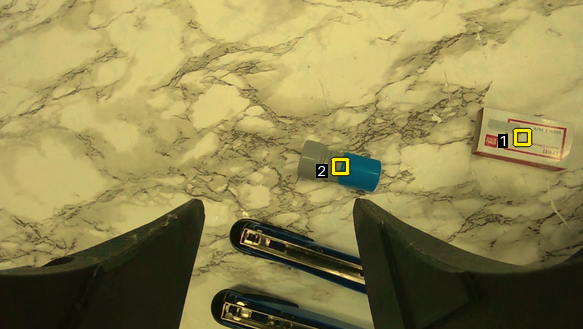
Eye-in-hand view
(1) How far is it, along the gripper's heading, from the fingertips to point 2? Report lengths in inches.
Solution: 2.9 inches.
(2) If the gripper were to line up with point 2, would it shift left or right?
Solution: Right.
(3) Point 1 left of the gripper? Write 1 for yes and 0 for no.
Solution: 0
